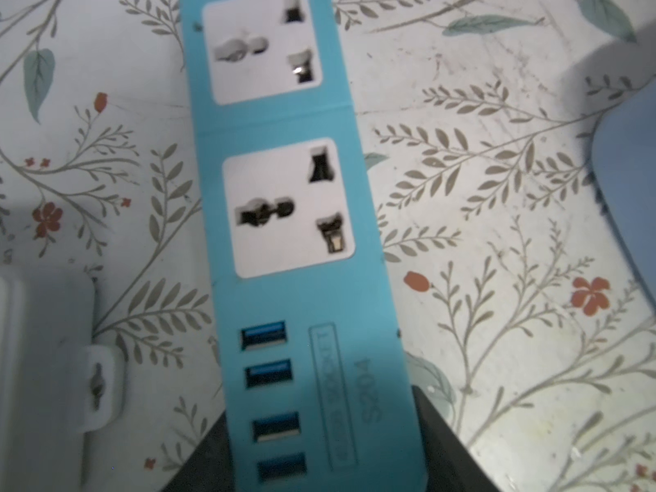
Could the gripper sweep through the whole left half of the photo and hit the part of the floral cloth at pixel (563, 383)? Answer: No.
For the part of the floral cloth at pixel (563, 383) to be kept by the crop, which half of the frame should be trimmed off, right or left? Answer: Left.
